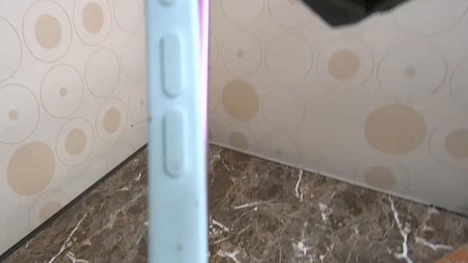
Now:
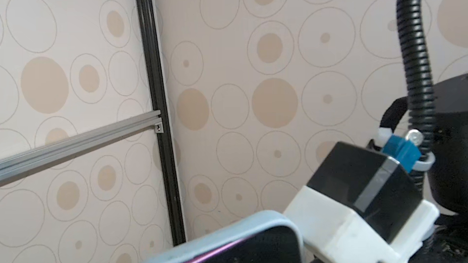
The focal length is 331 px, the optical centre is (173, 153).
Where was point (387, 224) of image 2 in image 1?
moved
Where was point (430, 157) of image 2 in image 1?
moved
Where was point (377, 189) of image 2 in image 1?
moved
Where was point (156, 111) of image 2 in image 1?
out of view
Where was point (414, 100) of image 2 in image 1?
moved
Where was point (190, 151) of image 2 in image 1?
out of view
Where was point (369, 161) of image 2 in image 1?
moved
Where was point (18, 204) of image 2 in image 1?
out of view
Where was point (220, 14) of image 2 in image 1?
out of view
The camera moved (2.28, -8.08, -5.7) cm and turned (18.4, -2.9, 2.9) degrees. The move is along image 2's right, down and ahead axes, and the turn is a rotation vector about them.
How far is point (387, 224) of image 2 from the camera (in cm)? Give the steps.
In image 1: it moved, so can't triangulate
Estimated depth ~ 13.3 cm
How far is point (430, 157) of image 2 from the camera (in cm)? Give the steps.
In image 1: it moved, so can't triangulate
Estimated depth ~ 15.2 cm
